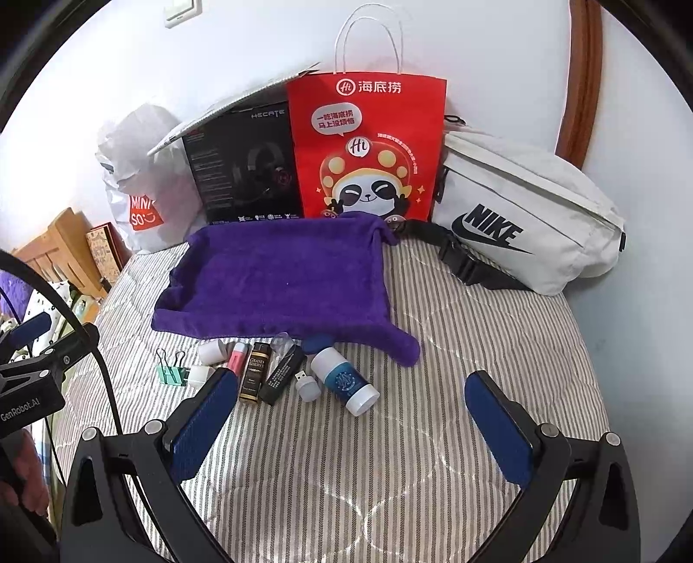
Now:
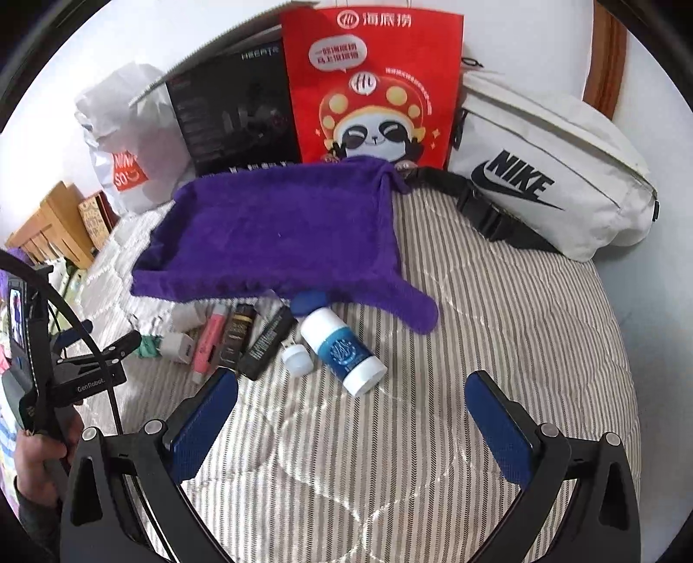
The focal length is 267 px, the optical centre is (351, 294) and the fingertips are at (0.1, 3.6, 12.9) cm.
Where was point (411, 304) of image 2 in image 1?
[398, 343]
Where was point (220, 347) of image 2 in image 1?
[241, 378]
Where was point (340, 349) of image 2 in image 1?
[343, 379]
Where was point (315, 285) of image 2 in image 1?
[320, 328]
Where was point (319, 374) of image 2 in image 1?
[326, 399]
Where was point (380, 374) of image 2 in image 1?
[374, 398]
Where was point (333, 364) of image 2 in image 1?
[337, 391]
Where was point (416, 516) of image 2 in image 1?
[407, 510]
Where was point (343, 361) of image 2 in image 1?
[346, 388]
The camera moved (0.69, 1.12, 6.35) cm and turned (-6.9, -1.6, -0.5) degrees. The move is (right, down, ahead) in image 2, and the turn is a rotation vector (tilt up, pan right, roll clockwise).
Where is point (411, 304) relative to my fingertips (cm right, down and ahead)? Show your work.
Same point in image 1: (398, 343)
Lens distortion: small
With the camera's turn undone = (398, 343) rotated by (6.9, 1.6, 0.5) degrees = (405, 311)
Shift in y = 311 - 304 = 7 px, too small to triangulate
Depth by eye ≈ 23.5 cm
Right of the camera = (x - centre x) × depth / focal length = (411 - 351) × 23.5 / 267 = 5.3 cm
Down from the camera = (y - centre y) × depth / focal length = (304 - 294) × 23.5 / 267 = 0.9 cm
From the fingertips = (right, down, depth) - fingertips = (5.3, 0.9, 23.5) - (0.1, 3.6, 12.9) = (5.2, -2.7, 10.6) cm
Between the fingers? no
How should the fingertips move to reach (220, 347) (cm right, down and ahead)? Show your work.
Same point in image 1: (241, 378)
Lens distortion: large, but it mostly cancels out here
With the camera's turn undone = (241, 378) rotated by (6.9, 1.6, 0.5) degrees = (252, 342)
Shift in x = 252 - 220 = 32 px
Pixels from centre = 252 - 351 = -99 px
Depth = (focal length × move right - pixels from centre × move ahead) / shift = (267 × 0.69 - (-99) × 6.35) / 32 = (184.23 - (-628.65)) / 32 = 812.88 / 32 = 25.4 cm
Right of the camera ≈ -13.9 cm
Down from the camera ≈ 5.6 cm
From the fingertips = (right, down, depth) - fingertips = (-13.9, 5.6, 25.4) - (0.1, 3.6, 12.9) = (-14.0, 2.0, 12.5) cm
Between the fingers? no
